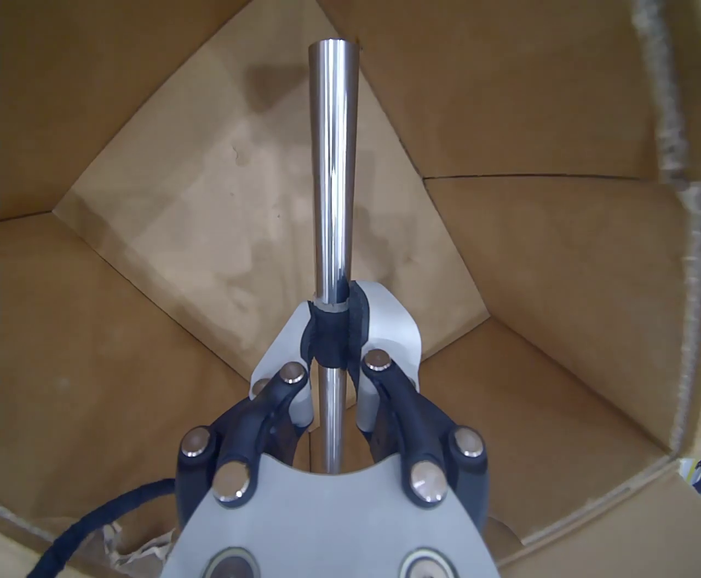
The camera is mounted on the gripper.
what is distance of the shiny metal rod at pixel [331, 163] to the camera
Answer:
9.1 cm
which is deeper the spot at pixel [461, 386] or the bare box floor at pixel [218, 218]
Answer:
the spot at pixel [461, 386]
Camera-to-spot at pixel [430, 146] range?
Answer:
14.6 cm
